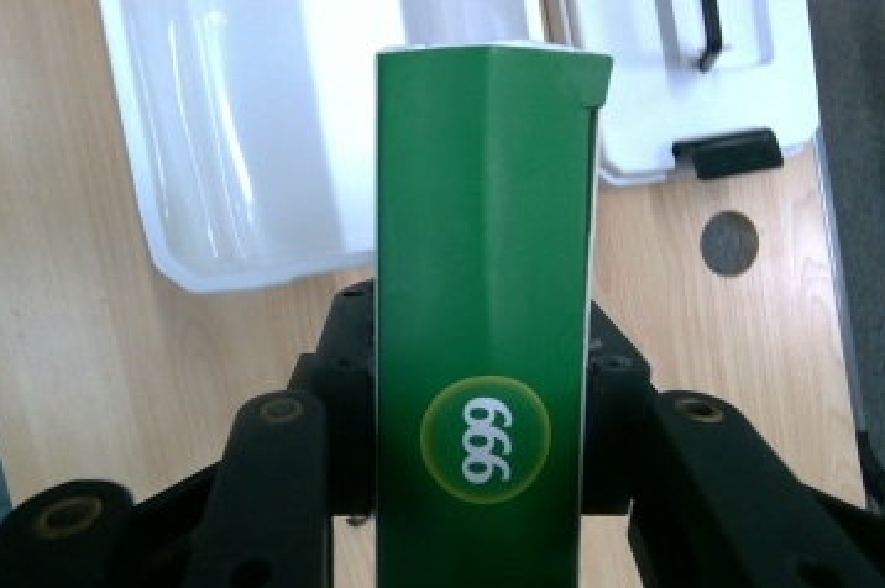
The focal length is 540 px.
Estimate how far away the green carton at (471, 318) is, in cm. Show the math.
True span ≈ 2.8 cm
Opposite edges: (379, 317), (586, 320)
Span in the image = √((586 - 379)² + (320 - 317)²) = 207 px
Distance from the camera = focal length · true span / span in the image = 540 · 2.8 / 207 = 7.3 cm
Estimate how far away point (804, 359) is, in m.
0.41
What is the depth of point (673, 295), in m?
0.39
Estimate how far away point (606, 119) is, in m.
0.35
